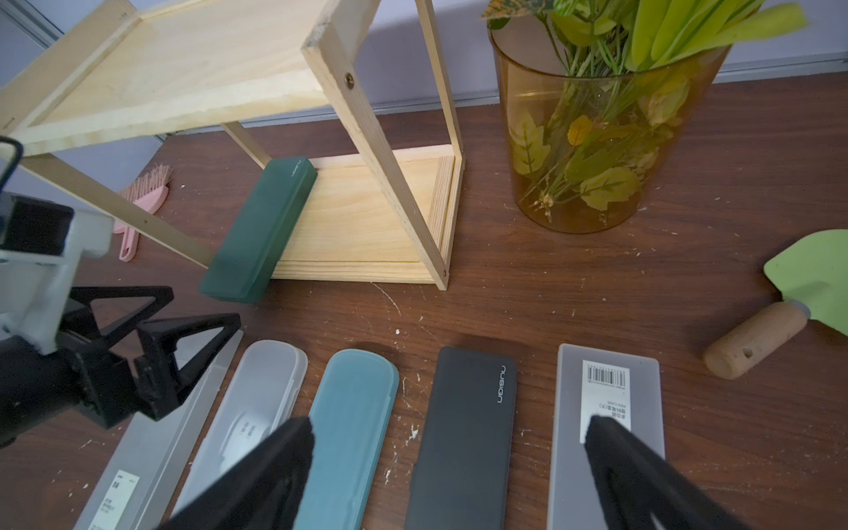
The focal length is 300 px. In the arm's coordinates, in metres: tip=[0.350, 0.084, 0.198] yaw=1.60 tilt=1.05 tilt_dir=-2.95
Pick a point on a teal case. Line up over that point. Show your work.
Teal case: pixel (236, 278)
Spot straight below the gripper: (489, 454)
Offset right in the image ≈ -0.284 m
Offset up in the image ≈ 0.167 m
Image right, in the arm's axes = (cos(yaw), sin(yaw)) = (cos(1.60), sin(1.60)) = (-0.029, 1.000)
Image up, in the arm's axes = (-sin(yaw), cos(yaw)) = (-1.000, -0.029)
Move = offset right · image right + offset up · image up = -0.284 · (-0.029, 1.000) + 0.167 · (-1.000, -0.029) = (-0.159, -0.289) m
New position = tip + move = (0.350, 0.084) + (-0.159, -0.289) = (0.191, -0.205) m
Length of the move = √((-0.159)² + (-0.289)²) = 0.330 m
Lined up before the move (within 0.02 m)? 0.330 ≥ 0.02, so no
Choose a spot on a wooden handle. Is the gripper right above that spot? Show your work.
Wooden handle: pixel (773, 326)
Spot straight below the gripper: (489, 454)
Offset right in the image ≈ 0.212 m
Offset up in the image ≈ 0.076 m
Image right, in the arm's axes = (cos(yaw), sin(yaw)) = (cos(1.60), sin(1.60)) = (-0.029, 1.000)
Image up, in the arm's axes = (-sin(yaw), cos(yaw)) = (-1.000, -0.029)
Move = offset right · image right + offset up · image up = 0.212 · (-0.029, 1.000) + 0.076 · (-1.000, -0.029) = (-0.082, 0.210) m
New position = tip + move = (0.350, 0.084) + (-0.082, 0.210) = (0.268, 0.294) m
Length of the move = √((-0.082)² + 0.210²) = 0.225 m
Lined up (within 0.02 m)? 0.225 ≥ 0.02, so no
